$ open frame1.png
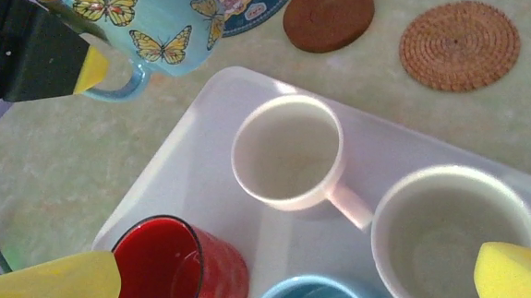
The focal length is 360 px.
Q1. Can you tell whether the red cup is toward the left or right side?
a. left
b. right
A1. a.

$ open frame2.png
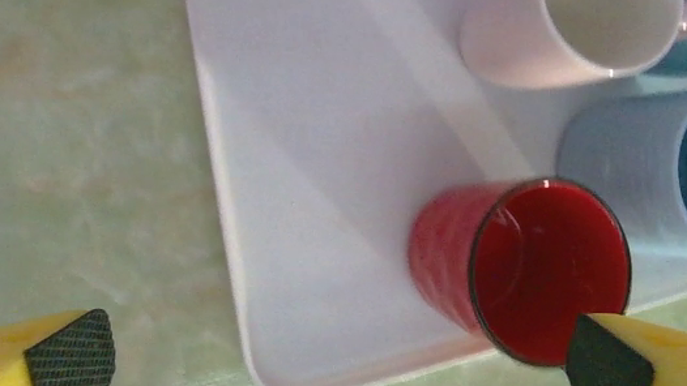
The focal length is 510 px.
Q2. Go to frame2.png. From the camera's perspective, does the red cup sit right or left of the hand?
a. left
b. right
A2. b.

